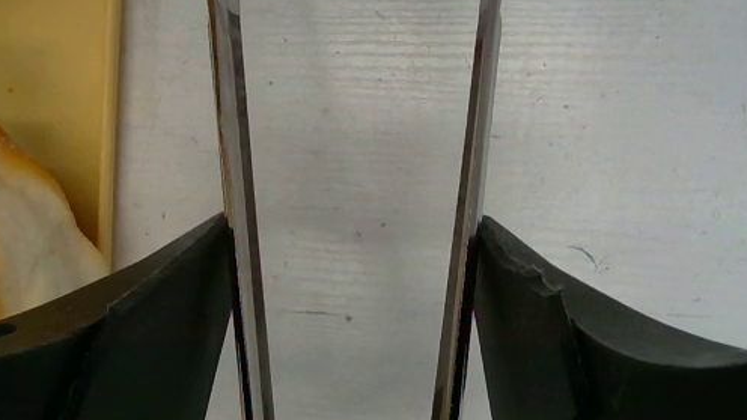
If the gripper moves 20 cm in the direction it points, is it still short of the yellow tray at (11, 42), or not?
no

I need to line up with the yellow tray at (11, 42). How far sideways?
14 cm left

